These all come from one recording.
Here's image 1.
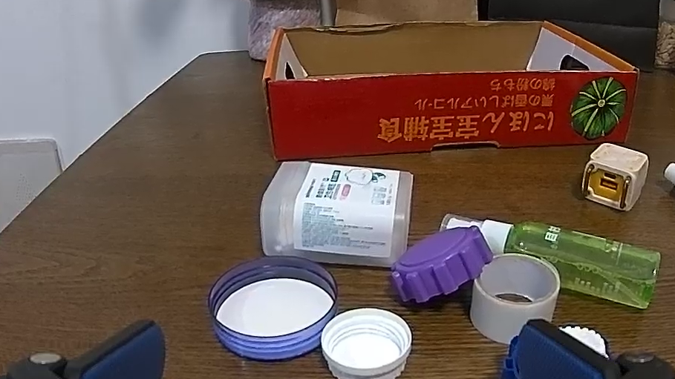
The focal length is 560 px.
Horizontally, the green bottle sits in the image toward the right.
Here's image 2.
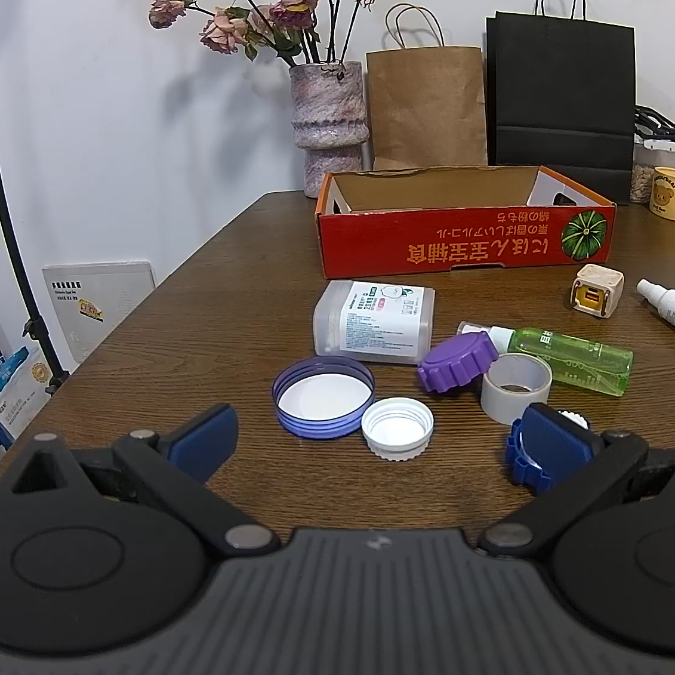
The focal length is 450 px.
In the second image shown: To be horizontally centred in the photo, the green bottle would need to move left.
